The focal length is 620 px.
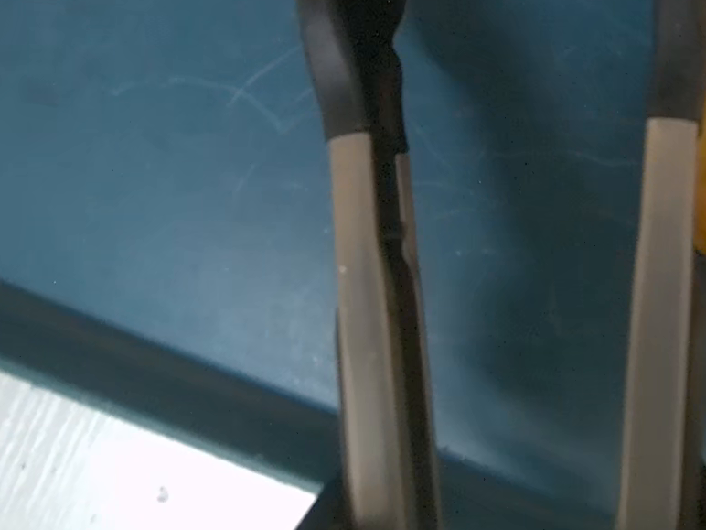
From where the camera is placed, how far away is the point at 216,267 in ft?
0.463

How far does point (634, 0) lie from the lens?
0.112 m

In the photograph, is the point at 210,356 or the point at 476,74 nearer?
the point at 476,74

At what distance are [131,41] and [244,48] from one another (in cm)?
2.4

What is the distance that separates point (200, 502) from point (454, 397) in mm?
58

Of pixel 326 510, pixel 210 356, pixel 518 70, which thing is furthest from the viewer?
pixel 210 356

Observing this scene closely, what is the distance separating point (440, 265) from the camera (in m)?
0.130

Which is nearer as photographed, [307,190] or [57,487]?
[307,190]

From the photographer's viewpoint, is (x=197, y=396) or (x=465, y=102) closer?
(x=465, y=102)

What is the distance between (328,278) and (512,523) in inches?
2.37

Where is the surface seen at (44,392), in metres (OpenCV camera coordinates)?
(-0.062, 0.023, 0.158)

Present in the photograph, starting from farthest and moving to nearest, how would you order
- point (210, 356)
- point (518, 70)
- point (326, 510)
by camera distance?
1. point (210, 356)
2. point (518, 70)
3. point (326, 510)

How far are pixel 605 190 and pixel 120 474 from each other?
0.386 ft

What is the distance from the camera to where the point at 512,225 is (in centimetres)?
12.5

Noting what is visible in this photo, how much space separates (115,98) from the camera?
141 mm

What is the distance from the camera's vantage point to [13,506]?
0.162 metres

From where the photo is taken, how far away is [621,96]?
11.6 cm

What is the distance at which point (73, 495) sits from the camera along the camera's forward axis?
15.9 cm

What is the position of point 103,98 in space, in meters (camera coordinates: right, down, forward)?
(-0.050, -0.034, 0.142)

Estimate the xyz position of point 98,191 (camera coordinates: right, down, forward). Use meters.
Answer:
(-0.051, -0.016, 0.145)

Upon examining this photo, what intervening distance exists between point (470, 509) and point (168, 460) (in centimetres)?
6.5

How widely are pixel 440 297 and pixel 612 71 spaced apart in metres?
0.057

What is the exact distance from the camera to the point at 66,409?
0.515ft
